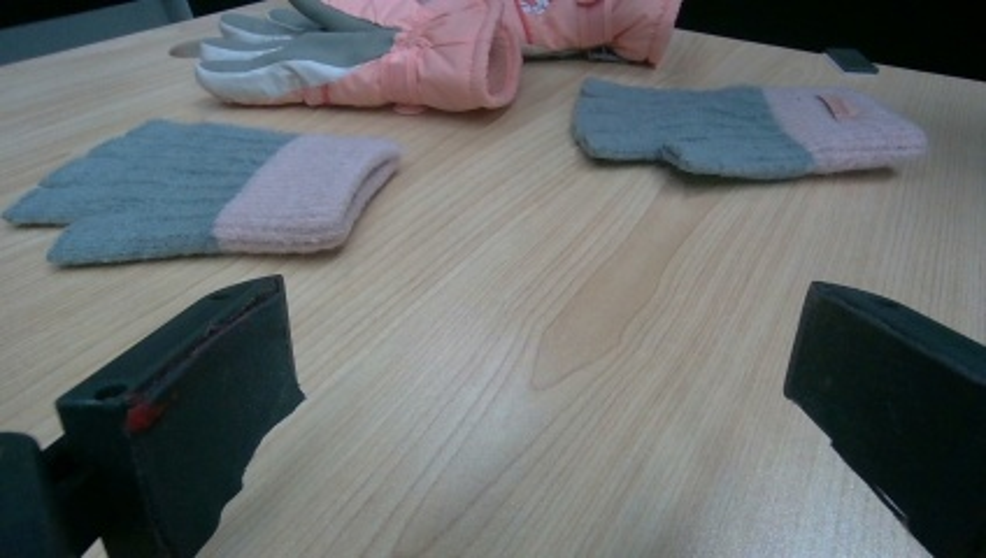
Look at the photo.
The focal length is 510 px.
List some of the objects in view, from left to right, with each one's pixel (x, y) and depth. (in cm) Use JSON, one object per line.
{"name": "gray and pink knit glove", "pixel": [159, 189], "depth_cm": 22.5}
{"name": "pink and gray padded glove", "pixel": [443, 54], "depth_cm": 26.5}
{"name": "gray and pink knit glove", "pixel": [738, 131], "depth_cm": 25.2}

